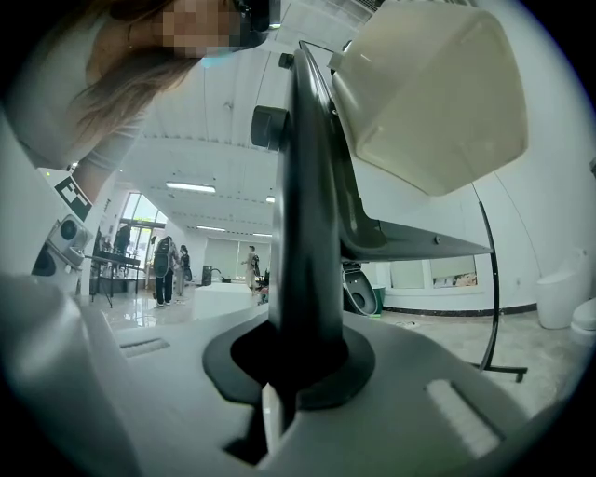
Q1. Which object has the greater depth, the surface at (230,159) or the surface at (211,195)?
A1. the surface at (211,195)

Q2. Is the surface at (408,289) at less than 10 feet from the camera? Write 1 for yes and 0 for no.
A2. 1

Q3. Could you estimate how far the surface at (202,149) is from the camera?
A3. about 6 feet

Q4. Can you tell how far the surface at (244,306) is from the camera?
A4. about 5 feet

